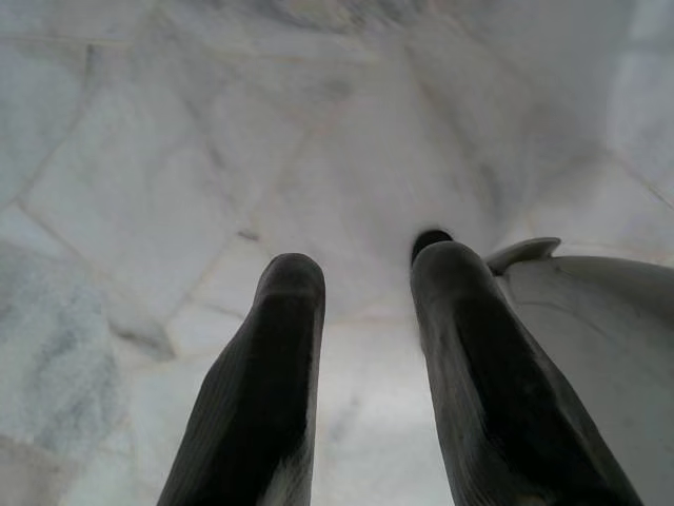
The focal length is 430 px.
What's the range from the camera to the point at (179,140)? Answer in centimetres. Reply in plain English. Its depth is about 66.1 cm.
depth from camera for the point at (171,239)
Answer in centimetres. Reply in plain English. It's 67.1 cm away.
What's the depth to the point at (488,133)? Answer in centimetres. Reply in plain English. It's 61.9 cm away.
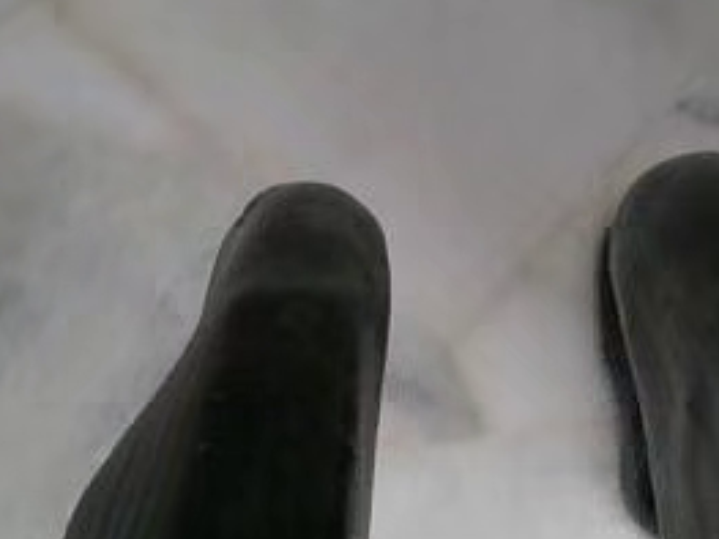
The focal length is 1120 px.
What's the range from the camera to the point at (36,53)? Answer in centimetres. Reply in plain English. Its depth is about 66.6 cm.
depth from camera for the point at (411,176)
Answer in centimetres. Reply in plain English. It's 64.8 cm away.
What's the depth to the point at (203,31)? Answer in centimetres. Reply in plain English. It's 65.1 cm away.
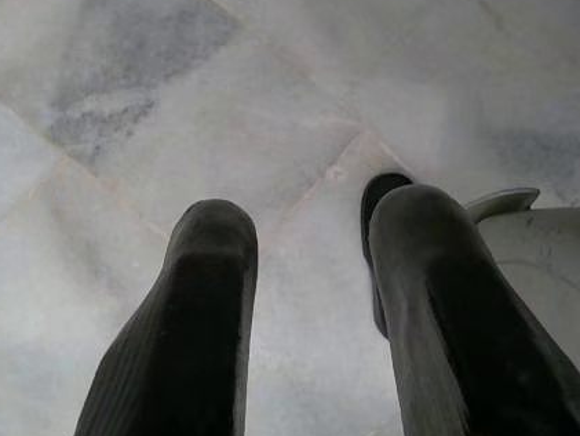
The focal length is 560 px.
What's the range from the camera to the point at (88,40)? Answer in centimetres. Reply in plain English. Its depth is about 63.6 cm.
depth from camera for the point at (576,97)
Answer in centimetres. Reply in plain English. It's 62.3 cm away.
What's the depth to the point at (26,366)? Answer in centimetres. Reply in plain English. It's 70.7 cm away.
